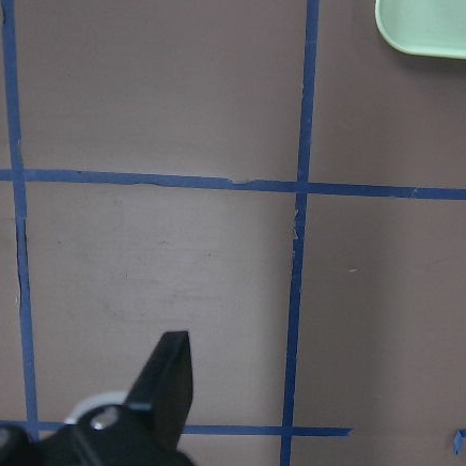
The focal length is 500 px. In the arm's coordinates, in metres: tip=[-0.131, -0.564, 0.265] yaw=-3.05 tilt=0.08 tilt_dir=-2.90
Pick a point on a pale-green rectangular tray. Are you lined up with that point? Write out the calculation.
Pale-green rectangular tray: pixel (450, 12)
Where the gripper would land: (300, 204)
Error right in the image ≈ 0.127 m
Error up in the image ≈ 0.155 m
Image right, in the arm's axes = (cos(yaw), sin(yaw)) = (cos(-3.05), sin(-3.05)) = (-0.996, -0.091)
Image up, in the arm's axes = (-sin(yaw), cos(yaw)) = (0.091, -0.996)
Move = error right × image right + error up × image up = 0.127 × (-0.996, -0.091) + 0.155 × (0.091, -0.996) = (-0.112, -0.166) m
Target = tip + move = (-0.131, -0.564) + (-0.112, -0.166) = (-0.243, -0.730) m
Length of the move = √((-0.112)² + (-0.166)²) = 0.200 m
Lined up (within 0.02 m)? 0.200 ≥ 0.02, so no
